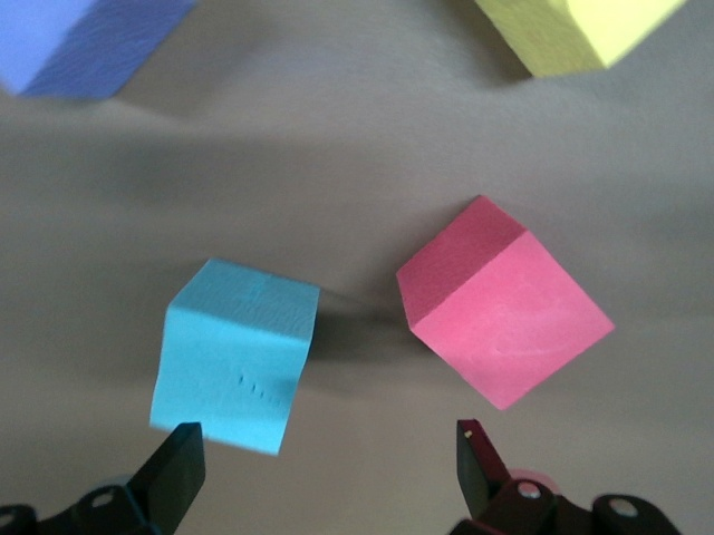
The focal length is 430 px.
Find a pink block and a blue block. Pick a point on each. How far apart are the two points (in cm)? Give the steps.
Pink block: pixel (489, 300), depth ~ 16.6 cm
Blue block: pixel (239, 326), depth ~ 17.5 cm
Difference in the image plane ~ 9.9 cm
Depth difference = 17.5 - 16.6 = 0.9 cm
Total distance = sqrt(difference in the image plane**2 + depth difference**2) = sqrt(9.9**2 + 0.9**2) = 9.9 cm
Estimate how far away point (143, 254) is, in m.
0.219
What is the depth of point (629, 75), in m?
0.191
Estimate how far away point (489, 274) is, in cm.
16.2
